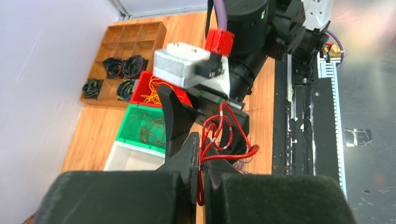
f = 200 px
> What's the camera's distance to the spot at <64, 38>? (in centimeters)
70.0 centimeters
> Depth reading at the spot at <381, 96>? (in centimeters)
51.8 centimeters
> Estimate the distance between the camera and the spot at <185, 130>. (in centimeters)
28.6 centimeters
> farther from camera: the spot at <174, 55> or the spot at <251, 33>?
the spot at <251, 33>
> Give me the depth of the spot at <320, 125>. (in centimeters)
53.1 centimeters
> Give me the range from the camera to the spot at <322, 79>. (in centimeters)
57.3 centimeters
